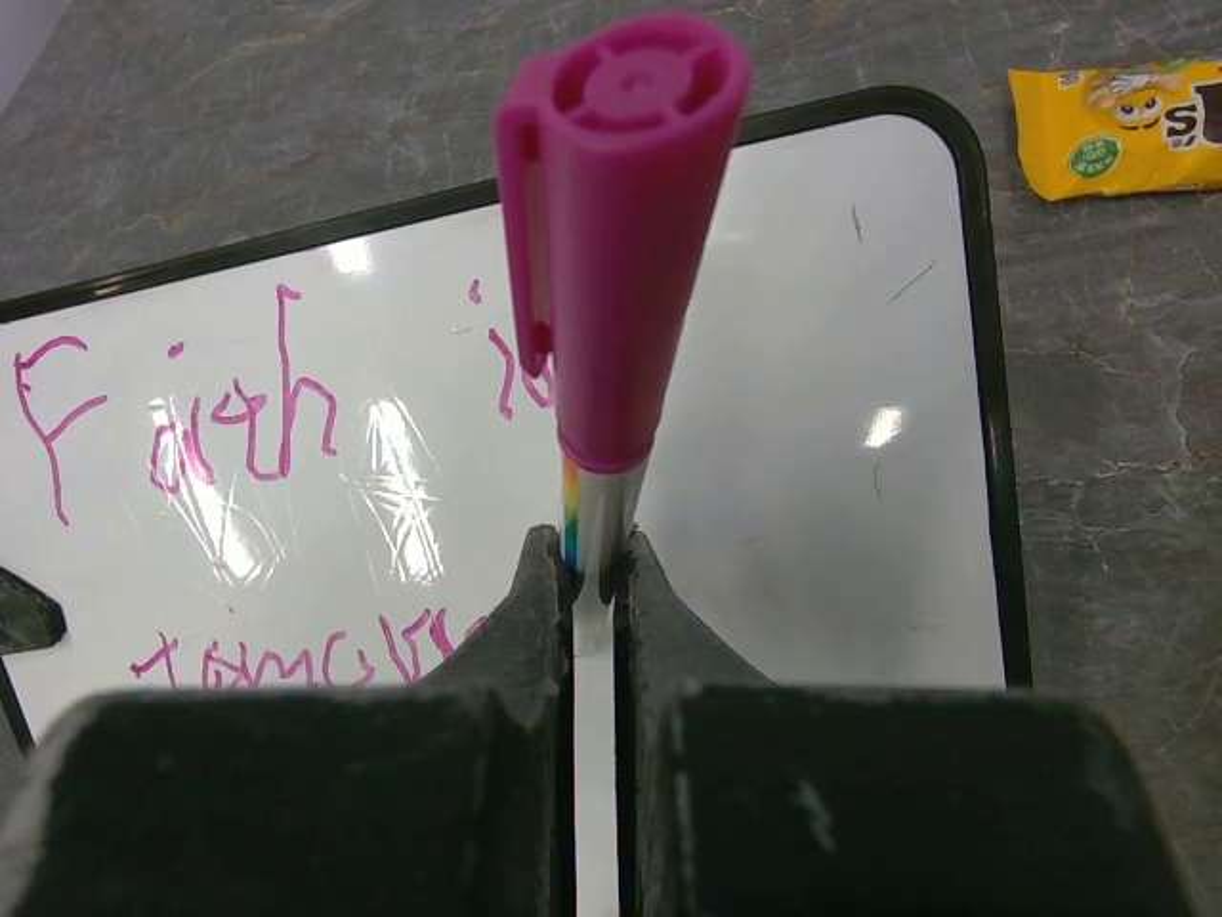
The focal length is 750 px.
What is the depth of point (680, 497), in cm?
18.0
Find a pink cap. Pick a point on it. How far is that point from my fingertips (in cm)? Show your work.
Where the fingertips would meet: pixel (596, 551), depth ≈ 14.9 cm
Pink cap: pixel (617, 128), depth ≈ 4.3 cm
Ahead = object depth − fingertip depth = 4.3 − 14.9 = -10.6 cm
Right of the fingertips ≈ 0.3 cm
Down from the fingertips ≈ -3.7 cm
Total distance = √(ahead² + right² + down²) = √((-10.6)² + 0.3² + (-3.7)²) = 11.2 cm
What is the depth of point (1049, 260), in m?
0.28
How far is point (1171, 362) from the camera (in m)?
0.25
